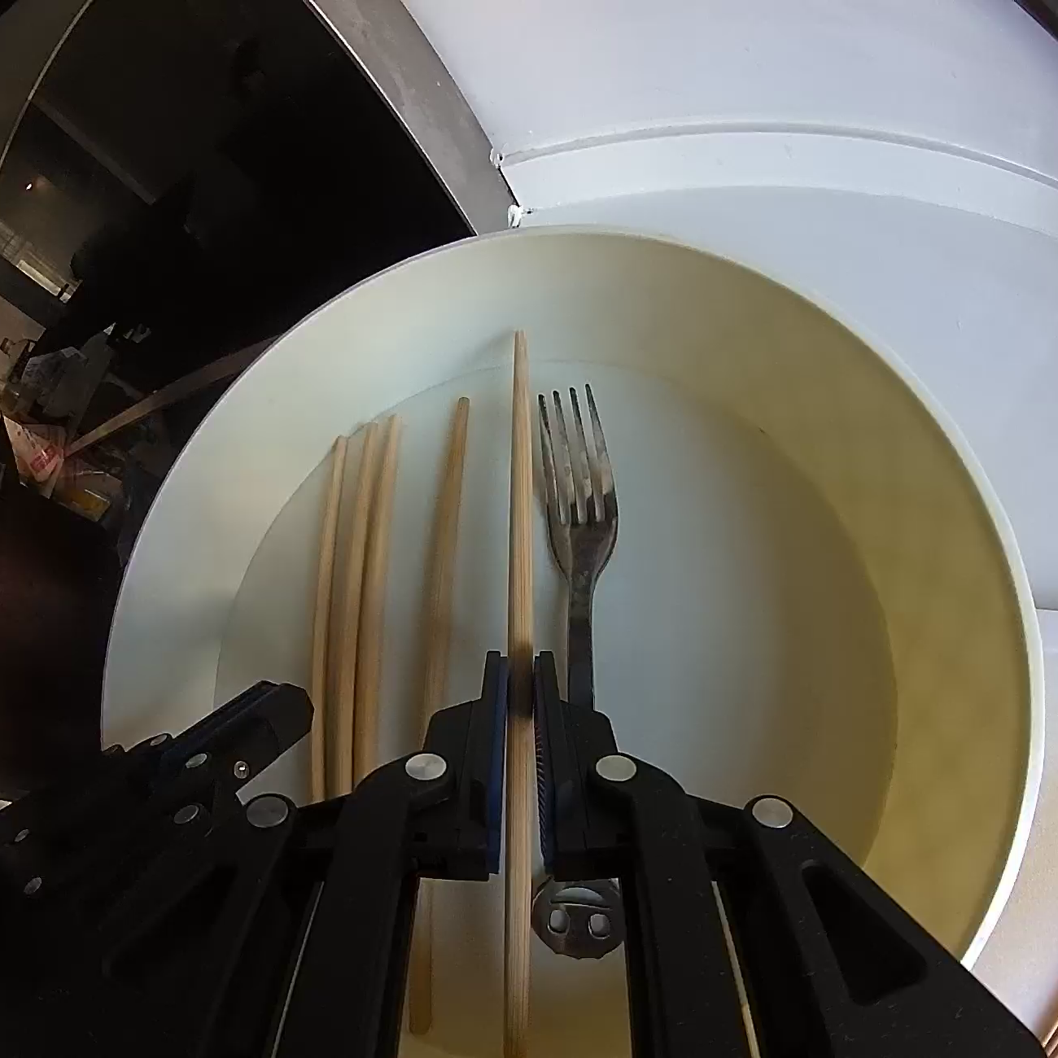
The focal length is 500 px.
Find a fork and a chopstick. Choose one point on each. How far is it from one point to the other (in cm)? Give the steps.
Fork: pixel (579, 475), depth ≈ 15.5 cm
Chopstick: pixel (452, 479), depth ≈ 17.5 cm
Offset in the image plane ≈ 4.2 cm
Depth offset = 17.5 - 15.5 = 2.0 cm
Distance = √(offset in the image plane² + depth offset²) = √(4.2² + 2.0²) = 4.7 cm
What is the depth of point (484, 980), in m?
0.115
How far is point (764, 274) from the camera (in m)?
0.093
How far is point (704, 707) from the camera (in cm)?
12.3
